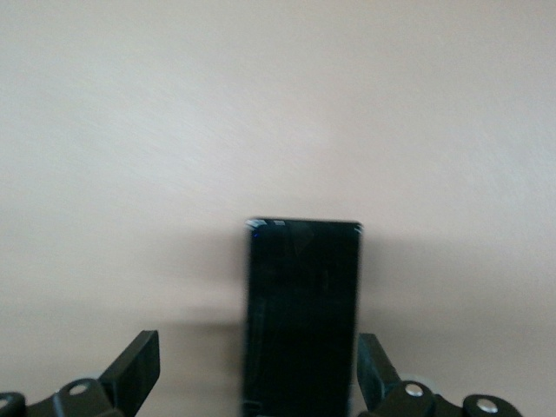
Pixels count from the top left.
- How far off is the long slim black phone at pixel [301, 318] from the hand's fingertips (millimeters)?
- I'd put it at 23 mm.
